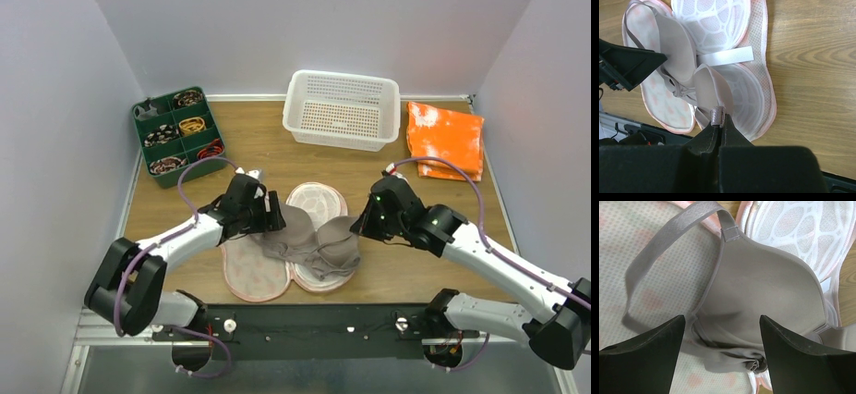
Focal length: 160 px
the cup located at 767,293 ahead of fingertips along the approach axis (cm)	2.5
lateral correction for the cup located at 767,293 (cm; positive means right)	4.6
